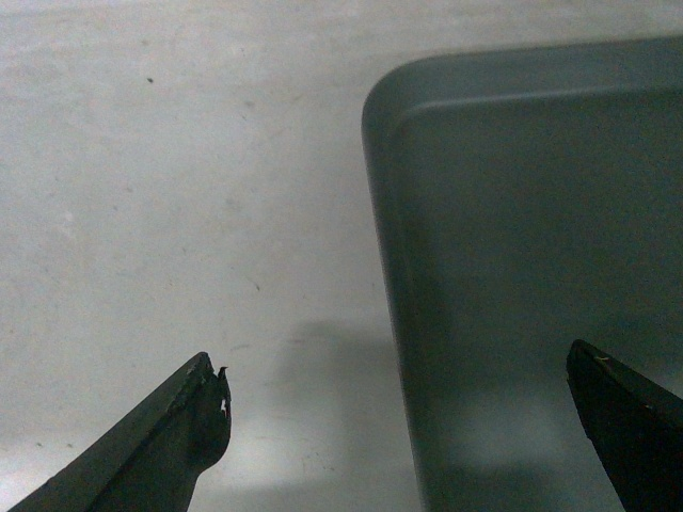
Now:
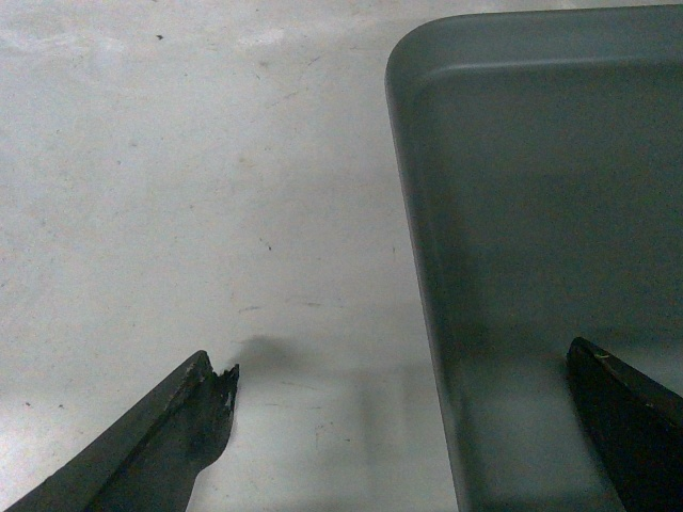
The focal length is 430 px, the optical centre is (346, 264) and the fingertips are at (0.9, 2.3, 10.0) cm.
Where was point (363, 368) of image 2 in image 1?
[345, 400]
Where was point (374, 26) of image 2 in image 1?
[353, 61]
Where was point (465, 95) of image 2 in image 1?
[439, 130]
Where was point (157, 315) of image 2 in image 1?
[155, 355]
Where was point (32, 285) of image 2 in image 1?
[39, 330]
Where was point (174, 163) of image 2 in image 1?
[167, 207]
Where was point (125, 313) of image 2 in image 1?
[126, 354]
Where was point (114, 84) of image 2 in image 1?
[109, 130]
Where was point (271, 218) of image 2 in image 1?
[259, 258]
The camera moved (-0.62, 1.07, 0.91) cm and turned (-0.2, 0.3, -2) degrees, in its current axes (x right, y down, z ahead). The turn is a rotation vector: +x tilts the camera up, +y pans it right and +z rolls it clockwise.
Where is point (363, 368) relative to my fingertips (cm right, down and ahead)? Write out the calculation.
In image 1: (345, 400)
Lens distortion: small
With the camera's turn undone = (345, 400) rotated by (0.2, -0.3, 2) degrees = (338, 398)
Disparity in y = 398 - 368 = 30 px
Pixels from centre = 398 - 264 = 134 px
Depth = (focal length * move down - pixels from centre * move ahead) / disparity = (430 * 1.07 - 134 * 0.91) / 30 = (460.1 - 121.94) / 30 = 338.16 / 30 = 11.3 cm
Right of the camera = (x - centre x) * depth / focal length = (363 - 346) * 11.3 / 430 = 0.4 cm
Down from the camera = (y - centre y) * depth / focal length = (368 - 264) * 11.3 / 430 = 2.7 cm
From the fingertips = (right, down, depth) - fingertips = (0.4, 2.7, 11.3) - (0.9, 2.3, 10.0) = (-0.5, 0.4, 1.3) cm
Would the fingertips close on that exact spot? maybe
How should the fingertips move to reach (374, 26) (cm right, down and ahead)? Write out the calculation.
In image 1: (353, 61)
Lens distortion: small
With the camera's turn undone = (353, 61) rotated by (0.2, -0.3, 2) degrees = (358, 60)
Disparity in y = 60 - 26 = 34 px
Pixels from centre = 60 - 264 = -204 px
Depth = (focal length * move down - pixels from centre * move ahead) / disparity = (430 * 1.07 - (-204) * 0.91) / 34 = (460.1 - (-185.64)) / 34 = 645.74 / 34 = 19.0 cm
Right of the camera ≈ 1.2 cm
Down from the camera ≈ -10.7 cm
From the fingertips = (right, down, depth) - fingertips = (1.2, -10.7, 19.0) - (0.9, 2.3, 10.0) = (0.3, -13.0, 9.0) cm
Would the fingertips close on that exact spot? no
